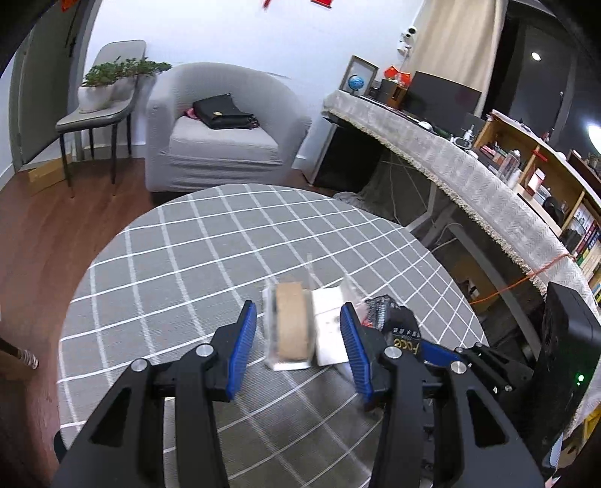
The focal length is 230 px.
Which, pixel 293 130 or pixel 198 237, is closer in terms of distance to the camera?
pixel 198 237

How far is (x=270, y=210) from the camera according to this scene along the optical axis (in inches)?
11.49

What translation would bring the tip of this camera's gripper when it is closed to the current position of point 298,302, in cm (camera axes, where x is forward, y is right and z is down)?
(3.0, 0.0, 0.3)

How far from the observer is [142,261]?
173 millimetres

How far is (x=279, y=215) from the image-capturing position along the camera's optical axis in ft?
0.954

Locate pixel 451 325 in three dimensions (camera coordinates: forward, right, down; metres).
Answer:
(0.243, 0.201, 0.101)

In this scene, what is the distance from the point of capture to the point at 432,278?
0.305 metres

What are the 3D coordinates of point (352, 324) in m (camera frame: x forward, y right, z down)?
(0.100, 0.025, 0.035)

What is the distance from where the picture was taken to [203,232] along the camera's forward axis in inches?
8.85

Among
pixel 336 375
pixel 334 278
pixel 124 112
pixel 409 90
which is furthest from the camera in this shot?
pixel 409 90

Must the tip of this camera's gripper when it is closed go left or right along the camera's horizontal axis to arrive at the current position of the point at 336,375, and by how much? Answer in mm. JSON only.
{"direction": "right", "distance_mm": 30}

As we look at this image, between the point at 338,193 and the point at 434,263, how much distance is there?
1.365m

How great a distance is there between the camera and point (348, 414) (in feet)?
0.452

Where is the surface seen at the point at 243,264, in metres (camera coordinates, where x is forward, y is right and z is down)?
(0.214, -0.052, 0.015)

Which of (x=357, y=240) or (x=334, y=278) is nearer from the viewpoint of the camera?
(x=334, y=278)

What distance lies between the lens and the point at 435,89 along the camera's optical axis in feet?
3.449

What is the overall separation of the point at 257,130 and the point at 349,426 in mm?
1194

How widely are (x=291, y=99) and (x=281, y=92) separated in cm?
11.4

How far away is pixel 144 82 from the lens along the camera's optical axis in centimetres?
86.9

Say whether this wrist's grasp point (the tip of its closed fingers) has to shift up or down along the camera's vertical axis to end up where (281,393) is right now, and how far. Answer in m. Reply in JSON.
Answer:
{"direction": "down", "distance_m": 0.068}

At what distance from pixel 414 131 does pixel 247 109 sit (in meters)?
0.887

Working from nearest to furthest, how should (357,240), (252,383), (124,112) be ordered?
(252,383), (357,240), (124,112)

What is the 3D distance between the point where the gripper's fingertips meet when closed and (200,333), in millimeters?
81

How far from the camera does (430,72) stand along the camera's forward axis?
1.065 meters

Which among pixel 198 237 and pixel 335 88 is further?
pixel 335 88

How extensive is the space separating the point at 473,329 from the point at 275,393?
0.295 metres

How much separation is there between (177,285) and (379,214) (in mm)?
1528
